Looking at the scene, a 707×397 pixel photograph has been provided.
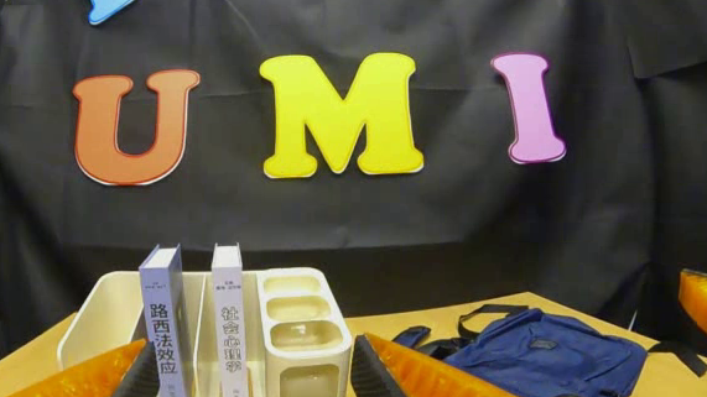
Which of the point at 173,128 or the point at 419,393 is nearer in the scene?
the point at 419,393

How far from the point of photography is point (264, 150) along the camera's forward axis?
749mm

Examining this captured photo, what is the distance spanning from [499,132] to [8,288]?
46.40 inches

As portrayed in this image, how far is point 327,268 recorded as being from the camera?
757 mm

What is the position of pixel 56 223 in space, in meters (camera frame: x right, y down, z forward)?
(-0.617, 0.070, 0.654)

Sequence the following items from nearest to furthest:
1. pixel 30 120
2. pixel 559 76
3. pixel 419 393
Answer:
1. pixel 419 393
2. pixel 30 120
3. pixel 559 76

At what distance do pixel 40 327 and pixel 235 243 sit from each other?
0.551 meters

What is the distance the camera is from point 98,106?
68.3 cm

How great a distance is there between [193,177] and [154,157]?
0.098 meters

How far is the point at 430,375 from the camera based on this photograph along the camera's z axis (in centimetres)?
11.6

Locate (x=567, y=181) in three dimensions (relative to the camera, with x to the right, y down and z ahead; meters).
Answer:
(0.510, -0.037, 0.825)

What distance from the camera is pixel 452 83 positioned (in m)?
0.787

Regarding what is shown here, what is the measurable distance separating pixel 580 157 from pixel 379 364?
0.886m

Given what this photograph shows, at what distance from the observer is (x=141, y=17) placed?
708 millimetres

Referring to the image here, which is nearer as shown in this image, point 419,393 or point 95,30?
point 419,393

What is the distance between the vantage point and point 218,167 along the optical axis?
2.407 feet

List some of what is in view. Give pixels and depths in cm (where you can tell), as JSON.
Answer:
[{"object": "white book", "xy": [228, 327], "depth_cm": 36.7}, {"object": "flat navy-blue fabric schoolbag", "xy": [546, 353]}, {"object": "grey-blue book", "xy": [165, 322], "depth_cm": 34.5}, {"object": "cream plastic bookshelf rack", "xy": [311, 346]}]

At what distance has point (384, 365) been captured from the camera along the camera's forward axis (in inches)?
4.97
